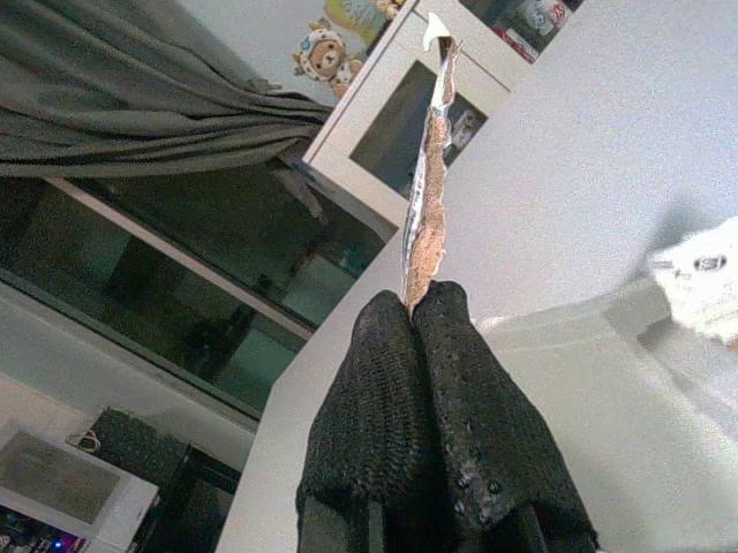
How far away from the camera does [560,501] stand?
0.056 m

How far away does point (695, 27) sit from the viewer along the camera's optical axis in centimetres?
28.7

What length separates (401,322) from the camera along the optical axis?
81 mm

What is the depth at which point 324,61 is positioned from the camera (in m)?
1.141

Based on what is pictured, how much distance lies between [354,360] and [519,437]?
2.6 cm

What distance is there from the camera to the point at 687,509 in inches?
5.23

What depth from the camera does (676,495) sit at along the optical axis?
138 mm

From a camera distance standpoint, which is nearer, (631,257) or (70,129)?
(631,257)

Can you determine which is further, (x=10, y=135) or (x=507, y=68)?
(x=10, y=135)

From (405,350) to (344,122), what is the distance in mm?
951

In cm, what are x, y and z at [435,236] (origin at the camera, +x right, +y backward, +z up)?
(1.3, -9.7, 0.8)

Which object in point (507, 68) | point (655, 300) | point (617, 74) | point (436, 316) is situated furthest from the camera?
point (507, 68)

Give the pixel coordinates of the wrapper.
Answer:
(430, 173)

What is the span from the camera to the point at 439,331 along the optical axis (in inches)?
2.97

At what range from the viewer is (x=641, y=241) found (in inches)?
8.58

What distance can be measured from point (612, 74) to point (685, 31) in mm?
56

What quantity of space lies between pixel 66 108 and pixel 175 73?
29.6cm

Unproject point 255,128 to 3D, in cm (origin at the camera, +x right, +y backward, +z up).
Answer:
(-31.7, -126.4, 40.4)
